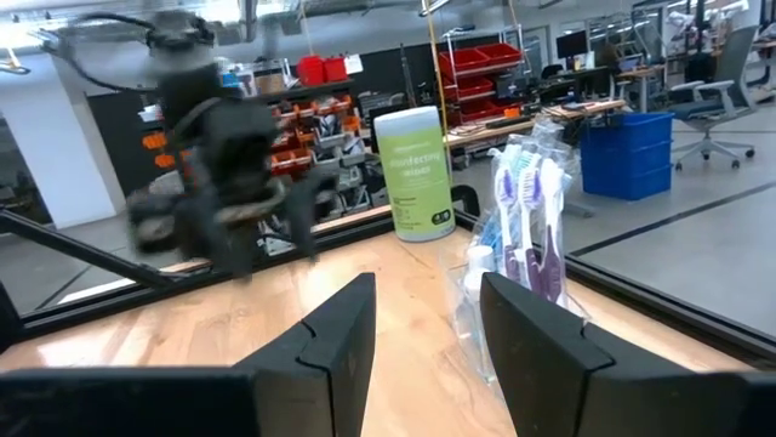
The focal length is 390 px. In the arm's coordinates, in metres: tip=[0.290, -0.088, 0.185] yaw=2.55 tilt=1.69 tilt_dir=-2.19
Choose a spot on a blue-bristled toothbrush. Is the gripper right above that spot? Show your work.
Blue-bristled toothbrush: pixel (551, 175)
Spot straight below the gripper: below the picture
Error right in the picture ≈ 0.100 m
Error up in the picture ≈ 0.168 m
Picture right, in the arm's axes = (cos(yaw), sin(yaw)) = (cos(2.55), sin(2.55)) = (-0.830, 0.558)
Picture up, in the arm's axes = (-sin(yaw), cos(yaw)) = (-0.558, -0.830)
Move = error right · picture right + error up · picture up = 0.100 · (-0.830, 0.558) + 0.168 · (-0.558, -0.830) = (-0.177, -0.084) m
Target = tip + move = (0.290, -0.088) + (-0.177, -0.084) = (0.113, -0.172) m
Distance to move = √((-0.177)² + (-0.084)²) = 0.196 m
Lined up (within 0.02 m)? 0.196 ≥ 0.02, so no
